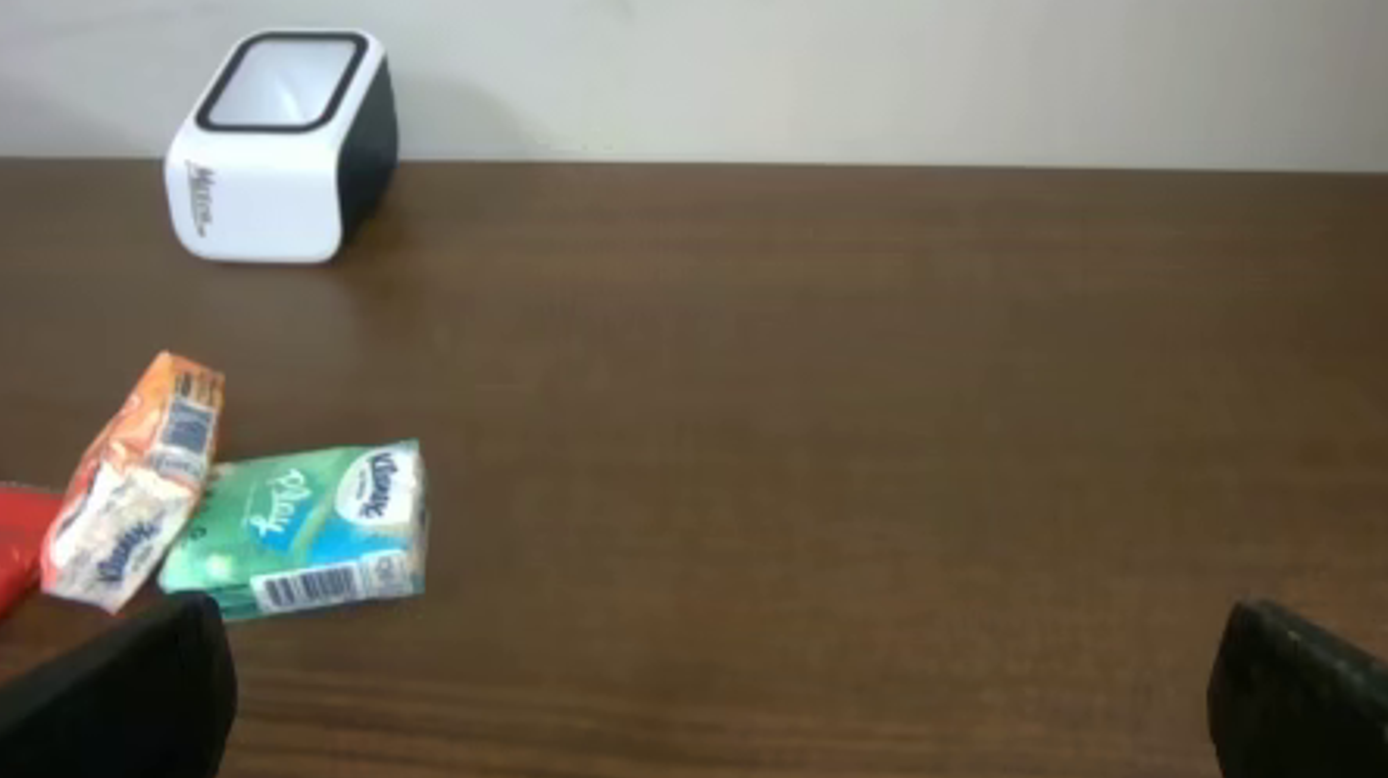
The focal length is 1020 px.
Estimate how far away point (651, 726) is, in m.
0.28
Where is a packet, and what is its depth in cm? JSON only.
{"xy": [304, 542], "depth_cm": 31.1}
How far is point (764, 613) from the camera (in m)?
0.32
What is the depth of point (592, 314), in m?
0.47
